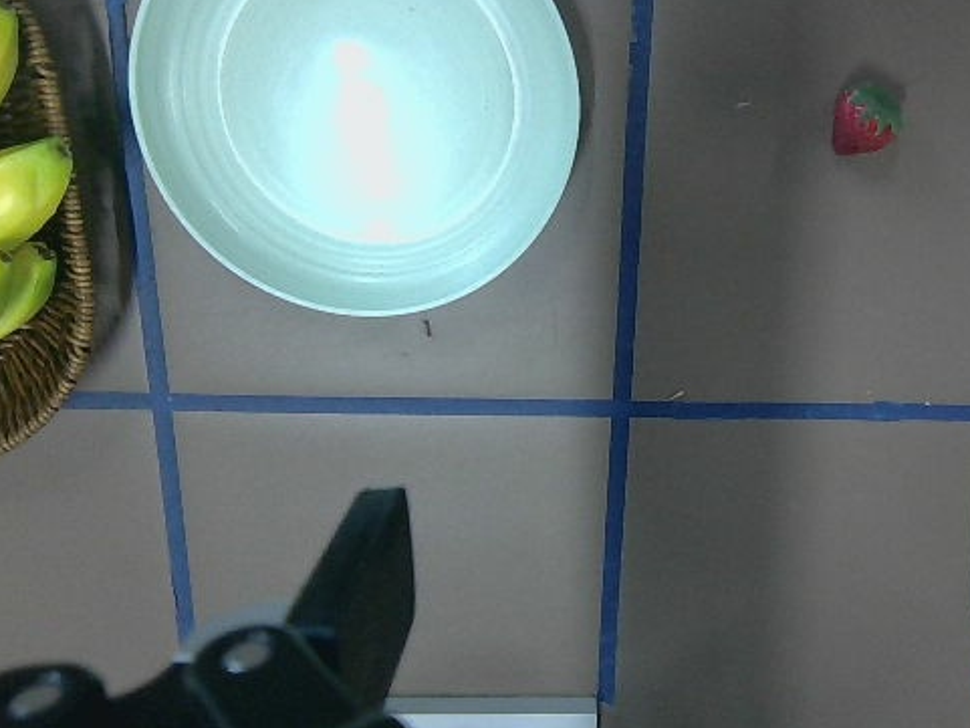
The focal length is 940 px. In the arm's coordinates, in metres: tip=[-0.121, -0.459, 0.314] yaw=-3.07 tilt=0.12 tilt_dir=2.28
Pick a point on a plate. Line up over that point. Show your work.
Plate: at (355, 69)
Going straight down, the gripper lands at: (615, 165)
Offset right in the picture ≈ -0.118 m
Offset up in the picture ≈ 0.049 m
Picture right, in the arm's axes = (cos(yaw), sin(yaw)) = (cos(-3.07), sin(-3.07)) = (-0.997, -0.072)
Picture up, in the arm's axes = (-sin(yaw), cos(yaw)) = (0.072, -0.997)
Move = offset right · picture right + offset up · picture up = -0.118 · (-0.997, -0.072) + 0.049 · (0.072, -0.997) = (0.121, -0.040) m
Goal = tip + move = (-0.121, -0.459) + (0.121, -0.040) = (0.000, -0.499) m
Distance to move = √(0.121² + (-0.040)²) = 0.127 m
Lined up before the move (within 0.02 m)? 0.127 ≥ 0.02, so no
